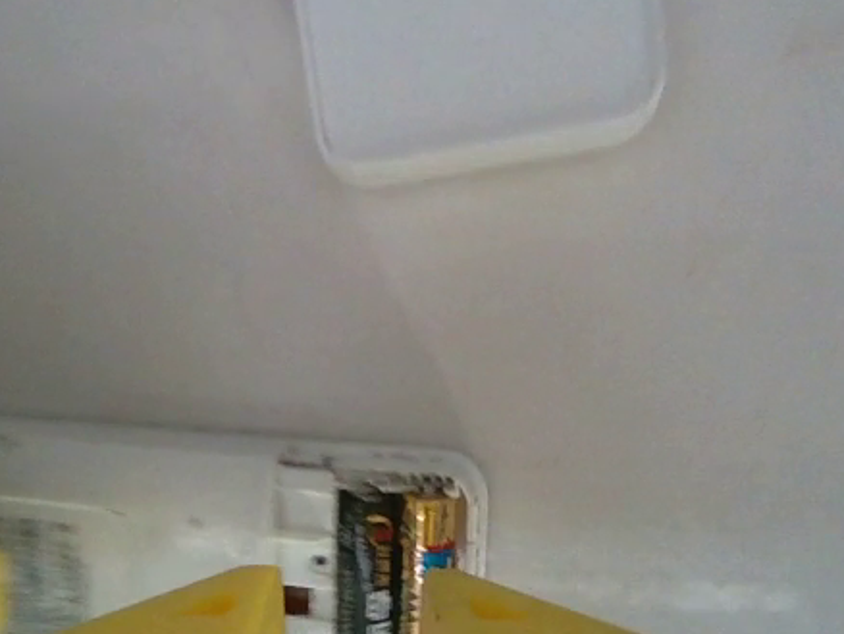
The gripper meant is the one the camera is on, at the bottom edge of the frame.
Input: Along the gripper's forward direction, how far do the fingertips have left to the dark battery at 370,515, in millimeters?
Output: Around 35 mm to go.
